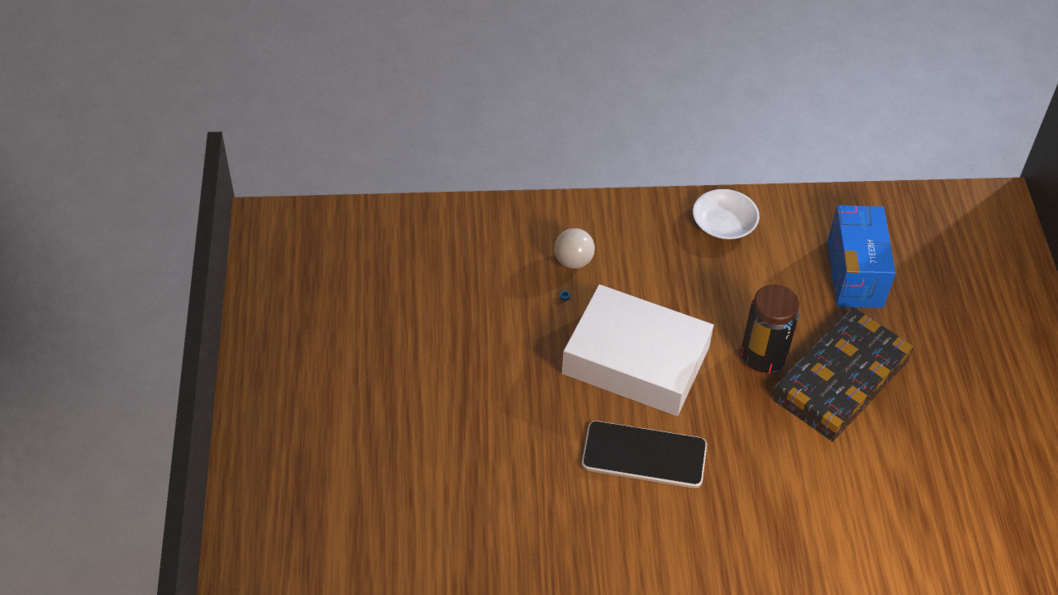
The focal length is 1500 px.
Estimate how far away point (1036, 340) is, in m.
2.06
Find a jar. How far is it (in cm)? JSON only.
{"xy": [769, 328], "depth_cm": 193.1}
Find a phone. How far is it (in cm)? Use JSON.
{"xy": [645, 454], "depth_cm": 191.9}
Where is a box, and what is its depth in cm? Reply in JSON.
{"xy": [860, 256], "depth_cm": 204.2}
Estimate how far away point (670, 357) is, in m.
1.96
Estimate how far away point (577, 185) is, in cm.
339.5
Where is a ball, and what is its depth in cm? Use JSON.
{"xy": [574, 248], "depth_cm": 207.6}
